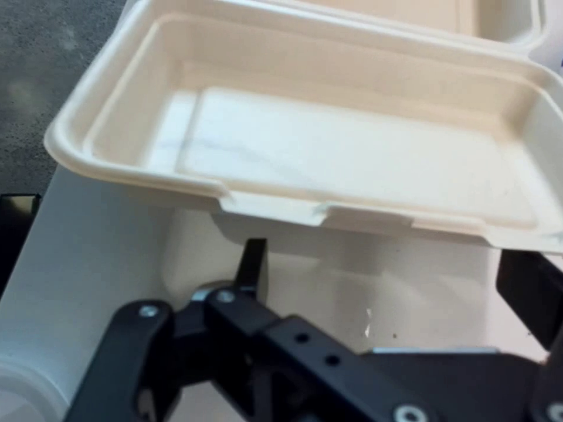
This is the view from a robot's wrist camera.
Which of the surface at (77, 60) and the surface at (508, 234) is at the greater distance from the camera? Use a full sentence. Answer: Between the surface at (77, 60) and the surface at (508, 234), the object deeper in the scene is the surface at (77, 60).
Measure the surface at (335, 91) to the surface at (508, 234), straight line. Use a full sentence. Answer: distance from the surface at (335, 91) to the surface at (508, 234) is roughly 0.127 metres
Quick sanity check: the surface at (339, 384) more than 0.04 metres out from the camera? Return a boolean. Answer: True
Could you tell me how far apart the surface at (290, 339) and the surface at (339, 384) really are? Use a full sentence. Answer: From the surface at (290, 339) to the surface at (339, 384) it is 0.017 metres.
